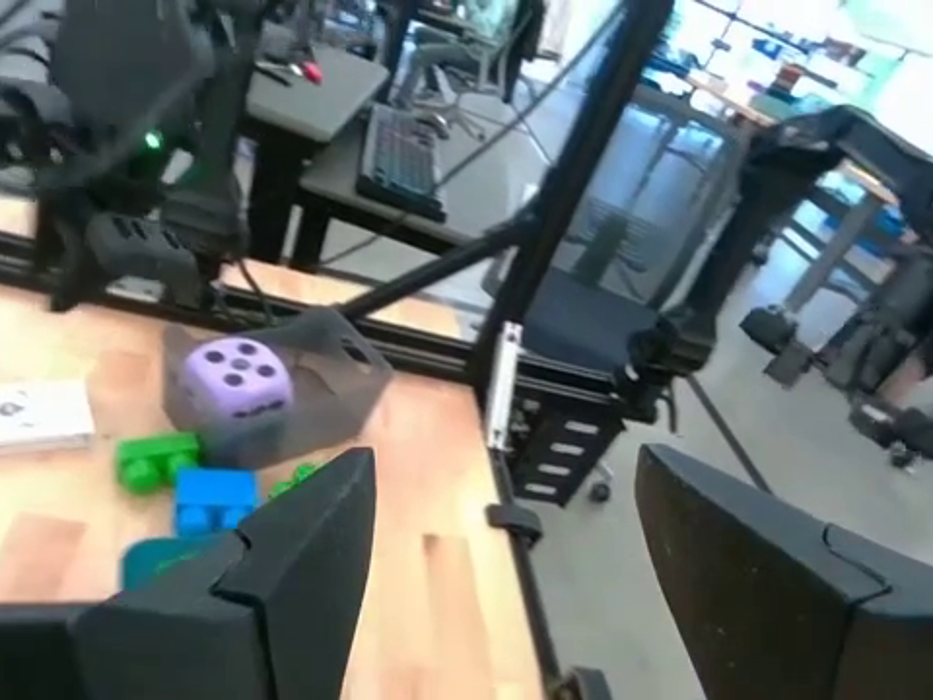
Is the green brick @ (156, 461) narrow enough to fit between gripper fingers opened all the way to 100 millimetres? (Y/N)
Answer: Y.
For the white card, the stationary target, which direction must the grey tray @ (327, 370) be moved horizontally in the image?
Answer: Left.
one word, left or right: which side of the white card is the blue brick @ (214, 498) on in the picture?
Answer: Right.
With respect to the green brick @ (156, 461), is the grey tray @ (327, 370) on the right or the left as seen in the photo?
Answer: Right.
